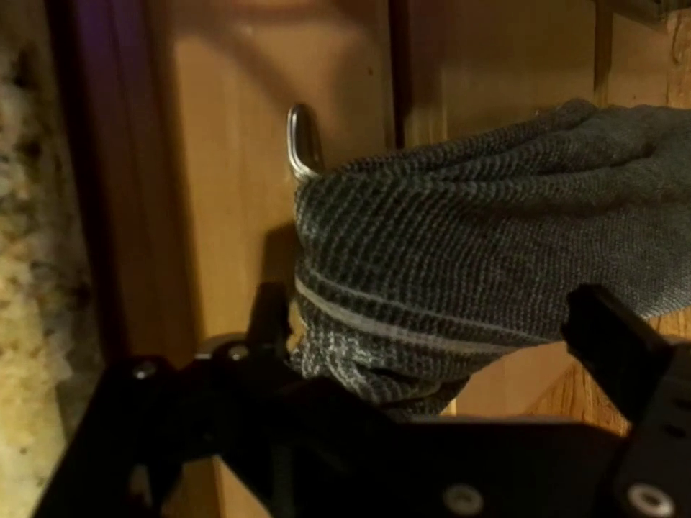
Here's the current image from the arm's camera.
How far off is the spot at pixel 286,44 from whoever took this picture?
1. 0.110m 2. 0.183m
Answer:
2
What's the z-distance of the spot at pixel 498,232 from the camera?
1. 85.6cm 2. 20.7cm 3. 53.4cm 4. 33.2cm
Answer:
2
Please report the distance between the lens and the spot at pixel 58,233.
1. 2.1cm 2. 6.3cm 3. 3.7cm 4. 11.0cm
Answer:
4
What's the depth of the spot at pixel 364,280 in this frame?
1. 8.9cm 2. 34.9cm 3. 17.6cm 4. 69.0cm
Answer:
3
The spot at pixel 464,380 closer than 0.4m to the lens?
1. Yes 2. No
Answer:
1
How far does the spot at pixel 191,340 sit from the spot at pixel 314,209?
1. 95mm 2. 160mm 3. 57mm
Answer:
3
